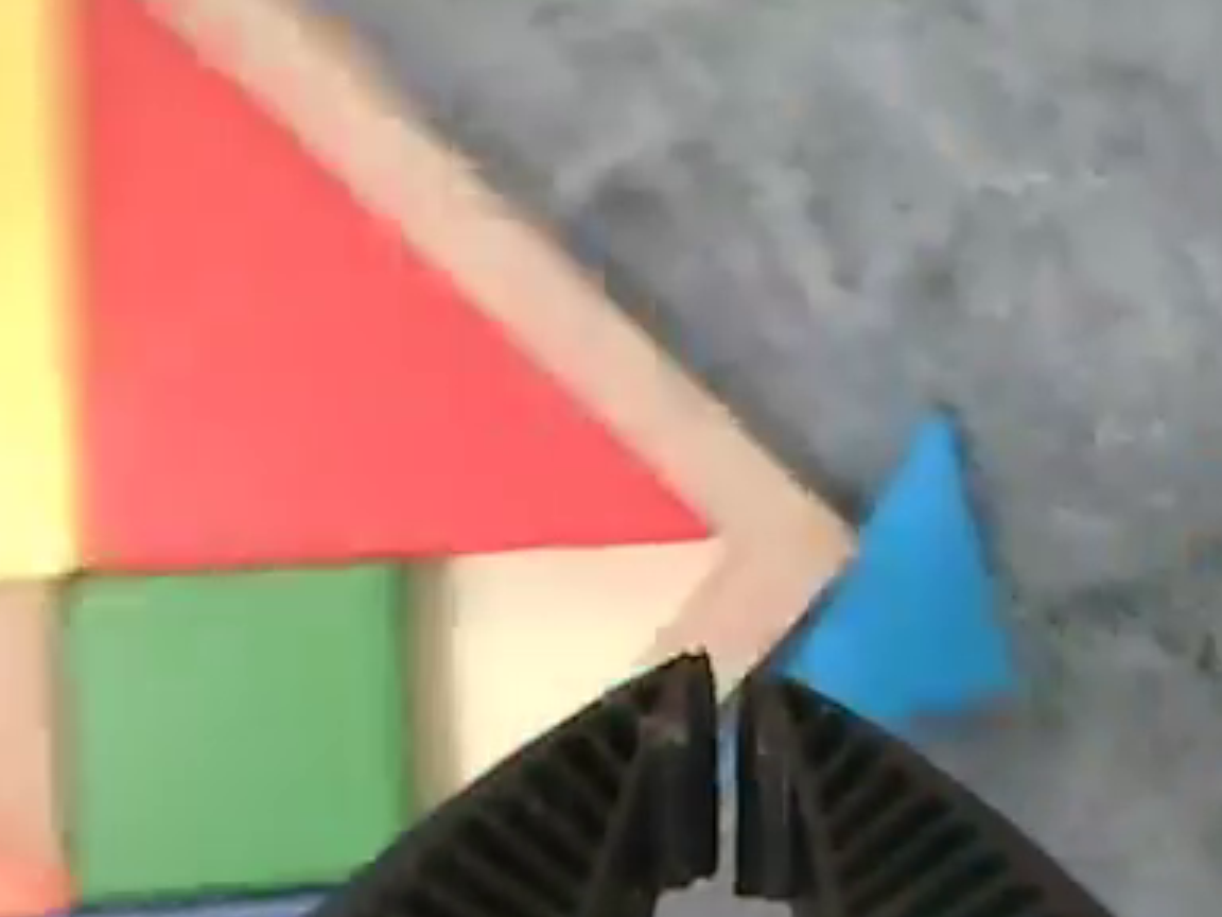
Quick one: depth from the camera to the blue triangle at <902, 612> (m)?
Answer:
0.172 meters.
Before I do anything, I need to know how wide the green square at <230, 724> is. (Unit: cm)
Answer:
I'd put it at 3.6 centimeters.
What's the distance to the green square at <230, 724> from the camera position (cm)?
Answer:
The green square at <230, 724> sits about 15.8 centimeters away.
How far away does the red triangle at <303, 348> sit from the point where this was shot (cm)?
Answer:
15.8 centimeters from the camera.
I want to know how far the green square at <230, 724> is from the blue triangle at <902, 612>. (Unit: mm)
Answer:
I get 76 millimeters.
